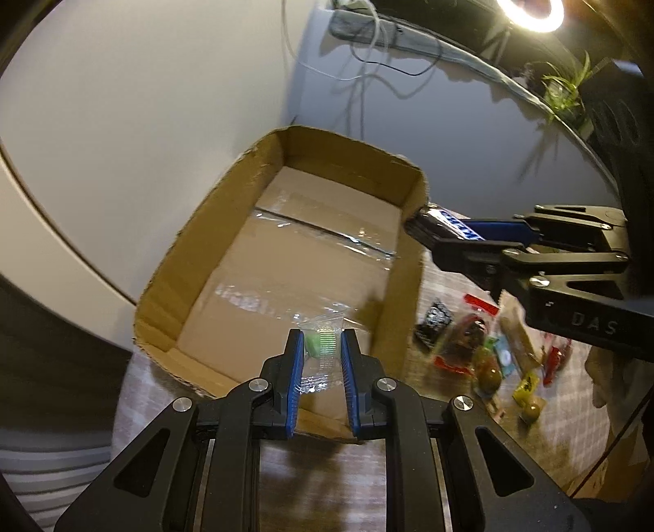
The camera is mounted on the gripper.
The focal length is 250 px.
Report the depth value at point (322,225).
251 mm
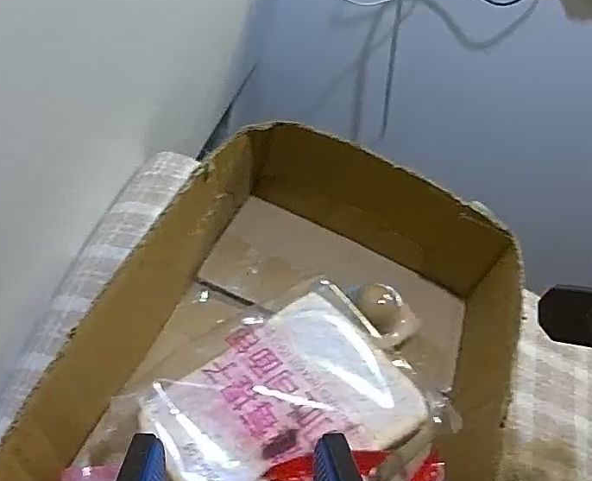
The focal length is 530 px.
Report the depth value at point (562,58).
595 mm
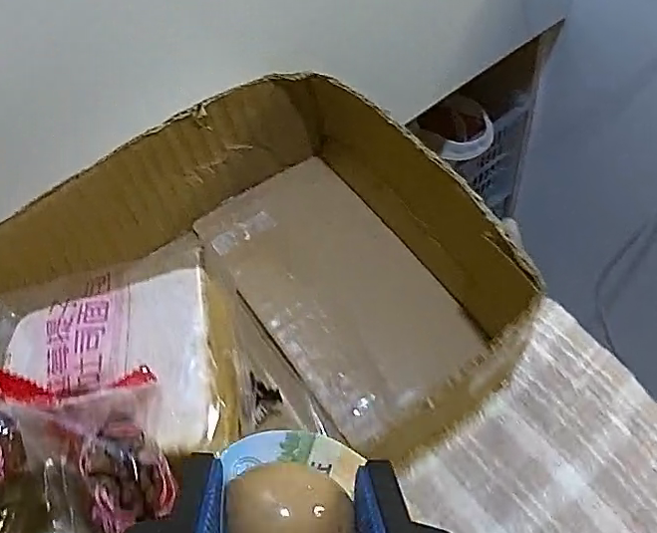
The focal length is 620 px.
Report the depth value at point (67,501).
172 mm
